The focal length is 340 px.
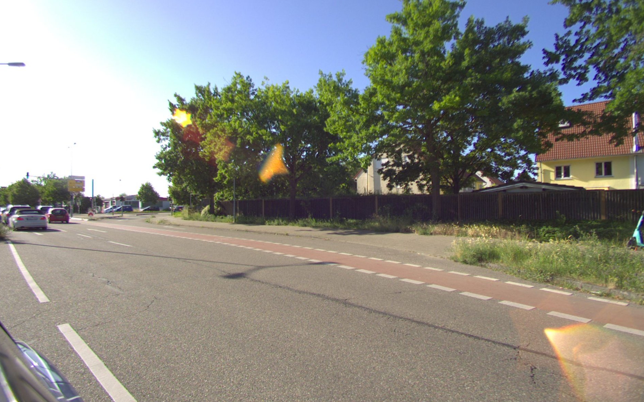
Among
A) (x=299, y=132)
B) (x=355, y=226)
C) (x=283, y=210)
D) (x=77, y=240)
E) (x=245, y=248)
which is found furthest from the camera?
(x=283, y=210)

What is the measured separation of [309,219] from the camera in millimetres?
25128

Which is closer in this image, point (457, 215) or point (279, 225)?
point (457, 215)

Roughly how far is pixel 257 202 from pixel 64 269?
2363cm

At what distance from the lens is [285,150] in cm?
2309

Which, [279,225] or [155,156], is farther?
[155,156]

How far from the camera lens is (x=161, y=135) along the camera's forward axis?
3285cm

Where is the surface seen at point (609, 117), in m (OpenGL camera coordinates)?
(11.03, 3.12, -13.28)

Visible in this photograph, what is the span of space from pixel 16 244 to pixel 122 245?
4429mm

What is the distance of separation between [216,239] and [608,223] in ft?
54.9

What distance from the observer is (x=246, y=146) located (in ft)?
76.6

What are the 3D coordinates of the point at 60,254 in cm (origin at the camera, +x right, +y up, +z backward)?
(-840, -166, -1085)

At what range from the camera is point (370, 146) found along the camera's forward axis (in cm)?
1600

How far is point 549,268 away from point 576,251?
0.64 meters

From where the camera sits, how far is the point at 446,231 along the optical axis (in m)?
16.3

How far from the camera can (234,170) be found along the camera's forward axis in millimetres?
24230

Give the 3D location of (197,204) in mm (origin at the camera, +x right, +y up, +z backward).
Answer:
(-18064, -437, -49052)

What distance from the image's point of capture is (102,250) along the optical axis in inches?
466

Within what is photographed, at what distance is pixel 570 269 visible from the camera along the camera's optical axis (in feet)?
24.7

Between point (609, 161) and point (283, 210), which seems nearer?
point (283, 210)

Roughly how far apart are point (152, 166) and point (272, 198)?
1215 cm

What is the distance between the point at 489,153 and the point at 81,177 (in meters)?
53.8

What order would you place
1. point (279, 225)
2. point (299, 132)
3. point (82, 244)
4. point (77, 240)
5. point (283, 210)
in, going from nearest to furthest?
point (82, 244), point (77, 240), point (299, 132), point (279, 225), point (283, 210)
